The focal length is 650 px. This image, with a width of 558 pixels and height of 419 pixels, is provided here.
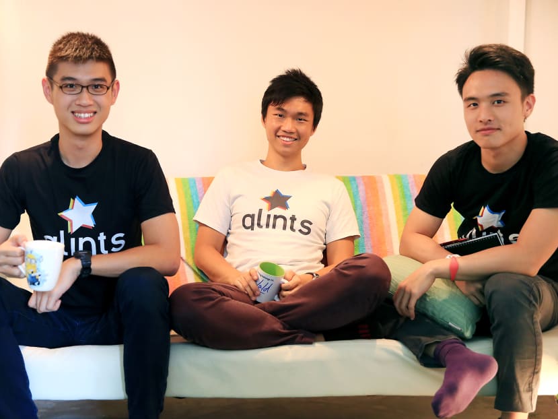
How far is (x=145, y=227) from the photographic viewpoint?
6.27ft

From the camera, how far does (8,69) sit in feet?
9.28

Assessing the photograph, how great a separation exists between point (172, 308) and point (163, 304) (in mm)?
67

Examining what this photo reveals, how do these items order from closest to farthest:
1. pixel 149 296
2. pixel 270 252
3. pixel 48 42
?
pixel 149 296 < pixel 270 252 < pixel 48 42

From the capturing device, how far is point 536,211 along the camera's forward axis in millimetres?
1829

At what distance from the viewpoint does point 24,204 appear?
193 cm

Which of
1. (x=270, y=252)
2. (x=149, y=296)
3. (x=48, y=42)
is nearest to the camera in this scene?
(x=149, y=296)

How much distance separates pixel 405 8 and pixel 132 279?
6.50 feet

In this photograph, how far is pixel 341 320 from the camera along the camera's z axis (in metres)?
1.80

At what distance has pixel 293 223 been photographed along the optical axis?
2.23 meters

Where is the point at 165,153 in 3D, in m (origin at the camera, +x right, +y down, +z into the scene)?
(-0.51, -0.25, 2.92)

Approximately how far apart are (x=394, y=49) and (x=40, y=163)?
1757 mm

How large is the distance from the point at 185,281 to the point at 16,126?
3.70 ft

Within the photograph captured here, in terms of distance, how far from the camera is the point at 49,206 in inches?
74.3

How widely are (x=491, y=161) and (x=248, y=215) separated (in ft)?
2.69

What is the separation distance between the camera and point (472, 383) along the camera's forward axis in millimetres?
1552

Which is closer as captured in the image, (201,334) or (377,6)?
(201,334)

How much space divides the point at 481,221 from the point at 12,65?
81.8 inches

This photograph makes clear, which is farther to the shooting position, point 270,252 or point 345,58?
point 345,58

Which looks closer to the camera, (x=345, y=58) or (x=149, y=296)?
(x=149, y=296)

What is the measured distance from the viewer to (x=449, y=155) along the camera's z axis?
6.99ft

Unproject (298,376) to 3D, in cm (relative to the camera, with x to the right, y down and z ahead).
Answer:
(5, 45, 176)

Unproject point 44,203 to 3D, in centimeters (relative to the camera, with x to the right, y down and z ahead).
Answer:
(-69, -2, 189)
